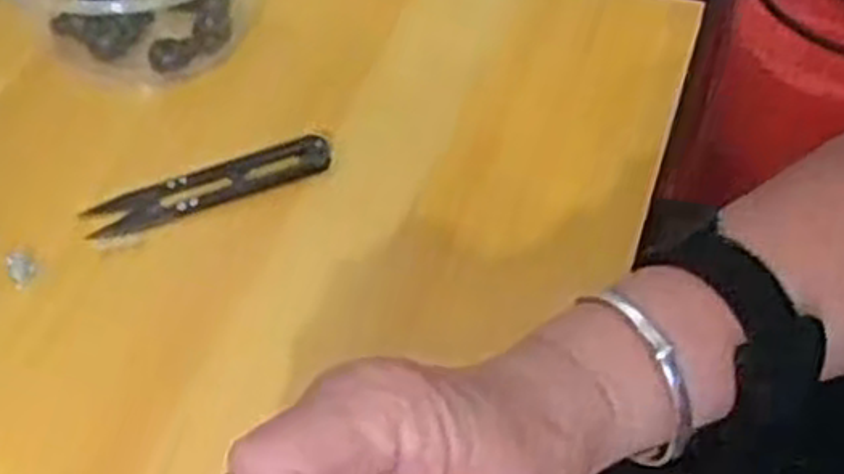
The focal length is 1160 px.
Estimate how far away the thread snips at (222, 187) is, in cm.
48.0
